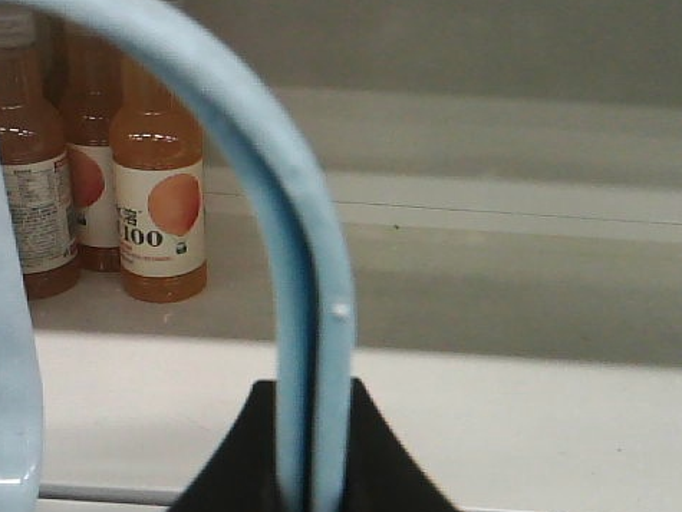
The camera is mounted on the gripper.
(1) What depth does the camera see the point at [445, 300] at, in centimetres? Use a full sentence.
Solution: The point at [445, 300] has a depth from the camera of 55 centimetres.
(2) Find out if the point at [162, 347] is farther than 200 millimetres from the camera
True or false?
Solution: True.
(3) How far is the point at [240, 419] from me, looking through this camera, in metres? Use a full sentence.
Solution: The estimated depth of the point at [240, 419] from the camera is 0.10 metres.
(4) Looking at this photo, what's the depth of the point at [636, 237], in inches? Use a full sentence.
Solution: From the viewpoint of this photo, the point at [636, 237] is 26 inches away.
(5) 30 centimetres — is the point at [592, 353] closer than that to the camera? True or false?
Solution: False.
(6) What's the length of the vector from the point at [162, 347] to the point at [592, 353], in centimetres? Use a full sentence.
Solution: Measured in 3D, the distance from the point at [162, 347] to the point at [592, 353] is 29 centimetres.
